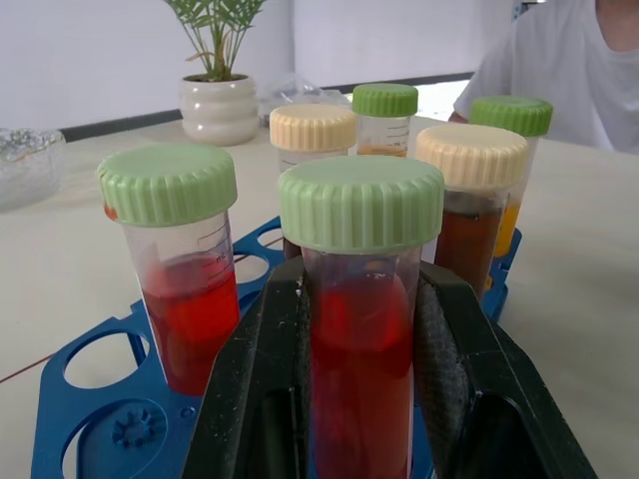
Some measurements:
* **the spot at (253,357) range from camera:** 0.062m
* **the spot at (222,193) → the green-capped red test tube at (359,340) length:** 0.051m
* **sensor-to-green-capped red test tube at (359,340) distance:** 0.078m
* **which farther the spot at (224,15) vs the spot at (190,382):** the spot at (224,15)
* **depth of the spot at (472,206):** 0.122m
* **direct distance the spot at (245,28)–the spot at (253,357):** 0.546m
* **farther one between the spot at (245,28) and the spot at (388,329):** the spot at (245,28)
